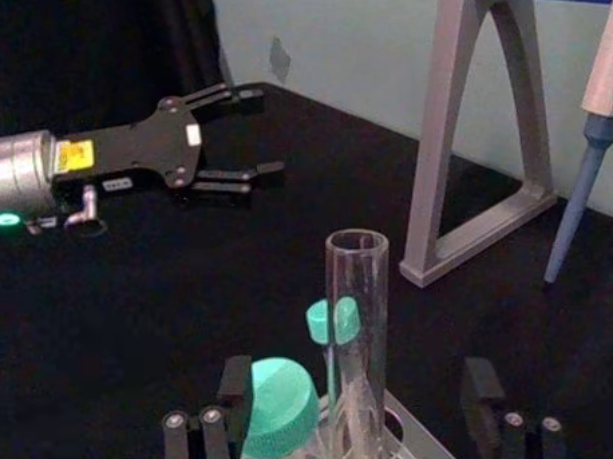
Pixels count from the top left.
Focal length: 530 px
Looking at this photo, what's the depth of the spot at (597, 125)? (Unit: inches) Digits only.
9.2
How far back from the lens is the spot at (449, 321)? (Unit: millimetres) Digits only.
366
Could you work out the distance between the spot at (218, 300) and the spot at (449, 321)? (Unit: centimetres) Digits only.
17.8
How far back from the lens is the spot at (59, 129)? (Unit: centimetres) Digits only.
90.1
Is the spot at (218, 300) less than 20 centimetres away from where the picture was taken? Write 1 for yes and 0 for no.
0
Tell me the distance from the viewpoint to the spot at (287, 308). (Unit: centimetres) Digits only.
40.2
